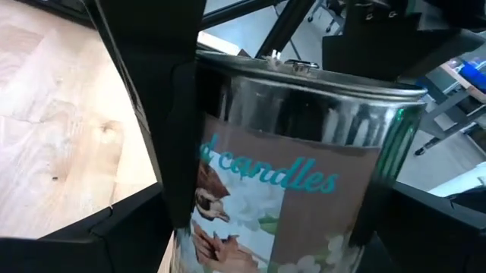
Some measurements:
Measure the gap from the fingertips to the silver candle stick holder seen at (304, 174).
51 millimetres, roughly.
